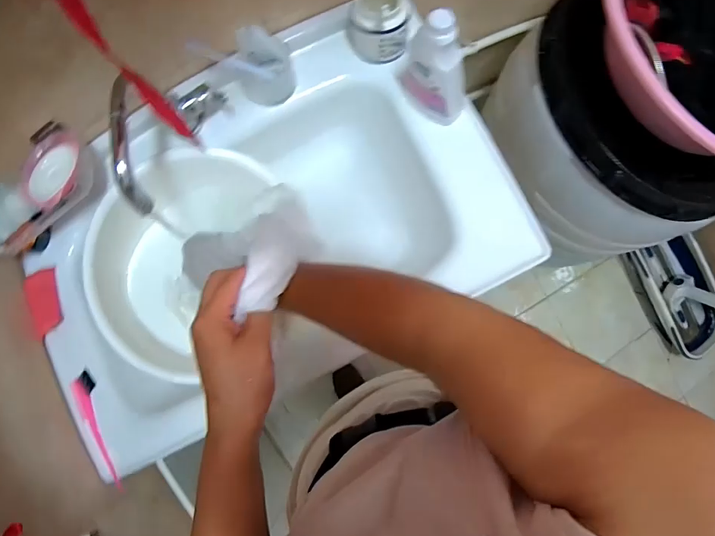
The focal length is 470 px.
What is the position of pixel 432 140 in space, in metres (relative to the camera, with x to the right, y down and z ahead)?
(0.107, -0.188, 0.664)

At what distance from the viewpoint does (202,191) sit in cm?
69.7

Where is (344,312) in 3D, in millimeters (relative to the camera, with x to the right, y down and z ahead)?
(-11, 36, 382)

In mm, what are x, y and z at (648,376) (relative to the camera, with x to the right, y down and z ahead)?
(907, 358, 1240)

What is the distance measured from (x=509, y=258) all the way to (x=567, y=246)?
0.949 ft

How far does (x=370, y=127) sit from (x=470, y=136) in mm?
178

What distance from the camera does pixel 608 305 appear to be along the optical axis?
1.484m

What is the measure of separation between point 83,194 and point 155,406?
32.2 centimetres

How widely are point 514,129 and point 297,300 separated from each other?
636mm

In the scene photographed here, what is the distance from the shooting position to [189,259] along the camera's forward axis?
21.70 inches

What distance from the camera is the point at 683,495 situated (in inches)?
5.55

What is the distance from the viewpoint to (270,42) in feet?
1.894

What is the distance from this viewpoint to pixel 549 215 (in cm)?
83.2

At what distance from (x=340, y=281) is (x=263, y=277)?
0.213 feet

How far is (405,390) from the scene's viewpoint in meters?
0.462

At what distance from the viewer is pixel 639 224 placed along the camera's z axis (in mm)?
751

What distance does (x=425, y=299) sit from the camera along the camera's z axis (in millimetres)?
337

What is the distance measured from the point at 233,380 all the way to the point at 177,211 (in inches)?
19.04
